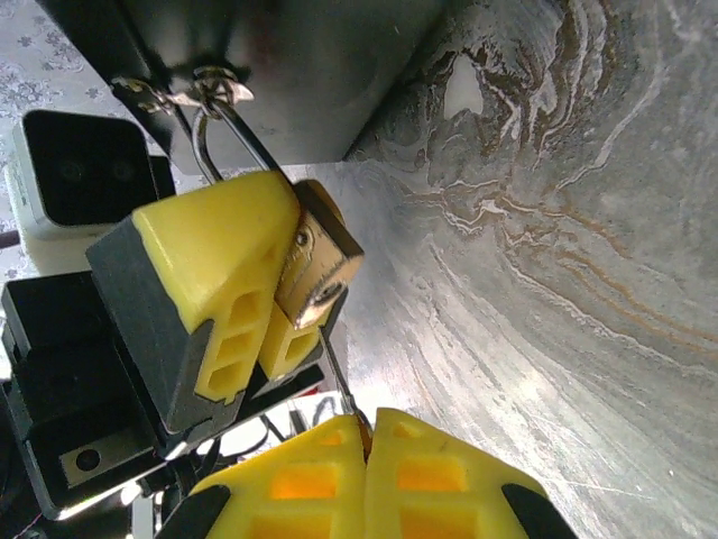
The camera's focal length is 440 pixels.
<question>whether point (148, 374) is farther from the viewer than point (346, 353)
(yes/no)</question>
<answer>No.</answer>
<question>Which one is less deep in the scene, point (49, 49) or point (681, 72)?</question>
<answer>point (681, 72)</answer>
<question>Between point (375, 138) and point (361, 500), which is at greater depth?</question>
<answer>point (375, 138)</answer>
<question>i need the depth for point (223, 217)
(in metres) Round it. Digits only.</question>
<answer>0.10</answer>
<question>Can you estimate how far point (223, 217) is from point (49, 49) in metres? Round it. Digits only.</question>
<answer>0.63</answer>
